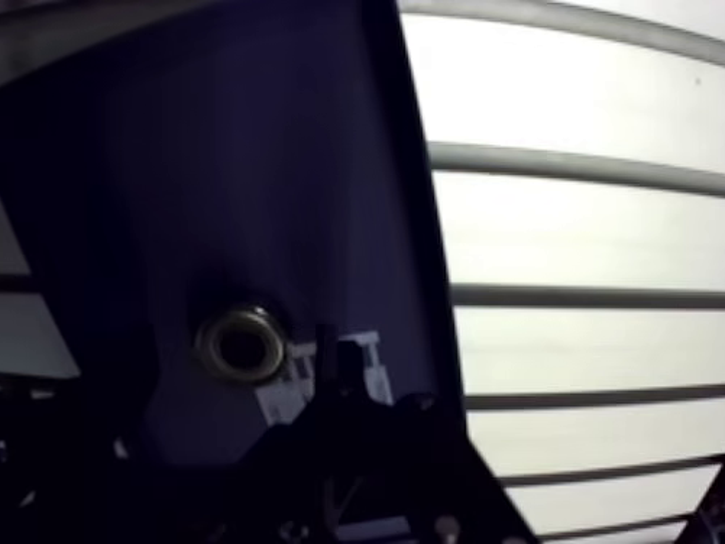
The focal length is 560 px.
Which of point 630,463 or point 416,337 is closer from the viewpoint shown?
point 416,337

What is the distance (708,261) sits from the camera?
19.5 cm

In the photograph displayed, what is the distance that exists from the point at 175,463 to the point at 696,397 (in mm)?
245

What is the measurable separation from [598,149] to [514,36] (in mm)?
48

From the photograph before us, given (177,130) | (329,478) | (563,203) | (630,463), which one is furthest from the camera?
(630,463)

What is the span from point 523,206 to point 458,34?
0.062 meters

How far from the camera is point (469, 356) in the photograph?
209 mm

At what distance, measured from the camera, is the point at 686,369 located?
219 millimetres

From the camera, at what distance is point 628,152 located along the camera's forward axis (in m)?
0.175

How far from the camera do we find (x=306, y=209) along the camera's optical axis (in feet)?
0.572

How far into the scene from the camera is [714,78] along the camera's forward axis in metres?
0.163

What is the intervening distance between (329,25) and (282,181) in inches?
1.99

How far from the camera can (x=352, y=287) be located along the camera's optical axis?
0.612 ft

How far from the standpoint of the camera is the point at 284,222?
176 millimetres

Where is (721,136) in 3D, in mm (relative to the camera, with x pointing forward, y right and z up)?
(172, 135, 51)

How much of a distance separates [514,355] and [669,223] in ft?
0.262

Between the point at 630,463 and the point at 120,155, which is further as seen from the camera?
the point at 630,463

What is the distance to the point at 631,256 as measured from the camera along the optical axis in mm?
193

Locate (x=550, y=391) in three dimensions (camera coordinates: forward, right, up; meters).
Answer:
(0.219, 0.079, -0.049)

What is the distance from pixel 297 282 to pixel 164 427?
88 millimetres

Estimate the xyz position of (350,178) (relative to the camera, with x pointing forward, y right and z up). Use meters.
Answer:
(0.171, -0.003, 0.029)

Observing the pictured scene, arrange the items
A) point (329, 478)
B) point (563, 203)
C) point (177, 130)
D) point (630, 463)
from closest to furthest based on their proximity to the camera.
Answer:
point (329, 478)
point (177, 130)
point (563, 203)
point (630, 463)

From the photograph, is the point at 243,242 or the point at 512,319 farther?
the point at 512,319
